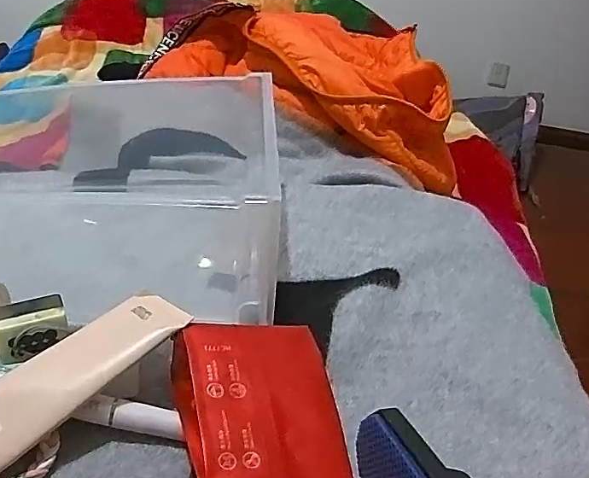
**Question:** I need to know: is the spot at <337, 336> over 40 cm from the camera? Yes or no?
**Answer:** no

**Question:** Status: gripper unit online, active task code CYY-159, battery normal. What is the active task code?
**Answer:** CYY-159

**Question:** Which one is more in the foreground, the spot at <63, 186> or the grey blanket at <442, 299>?
**Answer:** the grey blanket at <442, 299>

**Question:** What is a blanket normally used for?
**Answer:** It is used to keep a person warm, especially in bed.

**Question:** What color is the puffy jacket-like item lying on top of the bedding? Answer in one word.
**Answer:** Orange

**Question:** Find the distance between the spot at <335, 267> and the camera. Report lengths in cm.
**Answer:** around 28 cm

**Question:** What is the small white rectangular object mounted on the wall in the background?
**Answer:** It is a wall outlet or switch plate.

